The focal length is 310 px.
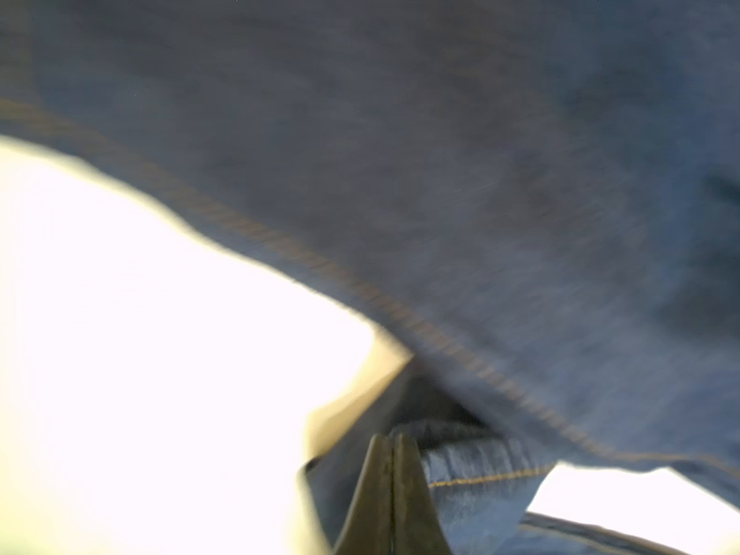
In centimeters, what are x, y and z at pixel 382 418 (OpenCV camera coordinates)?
(0.6, 6.0, 14.2)

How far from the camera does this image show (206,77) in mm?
98

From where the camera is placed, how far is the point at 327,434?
6.13 inches

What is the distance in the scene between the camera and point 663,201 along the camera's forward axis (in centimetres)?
9.2

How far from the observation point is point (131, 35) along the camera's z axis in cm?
9.6

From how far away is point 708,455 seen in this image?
0.134 meters

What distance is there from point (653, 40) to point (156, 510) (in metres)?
0.295

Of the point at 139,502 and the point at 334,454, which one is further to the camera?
the point at 139,502

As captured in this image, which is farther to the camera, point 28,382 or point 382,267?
point 28,382

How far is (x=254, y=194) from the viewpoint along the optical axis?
0.357ft

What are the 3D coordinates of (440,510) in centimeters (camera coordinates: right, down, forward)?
(3.0, 9.0, 12.7)

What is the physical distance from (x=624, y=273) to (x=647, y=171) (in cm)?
3.1

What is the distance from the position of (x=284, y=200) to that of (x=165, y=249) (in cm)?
5.1

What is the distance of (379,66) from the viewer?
92mm

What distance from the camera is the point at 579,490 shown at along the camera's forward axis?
0.529 ft

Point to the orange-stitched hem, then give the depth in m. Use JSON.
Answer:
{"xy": [479, 480], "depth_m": 0.127}

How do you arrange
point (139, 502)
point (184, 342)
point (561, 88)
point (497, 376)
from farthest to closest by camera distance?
point (139, 502) → point (184, 342) → point (497, 376) → point (561, 88)

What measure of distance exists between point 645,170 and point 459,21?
0.233 feet
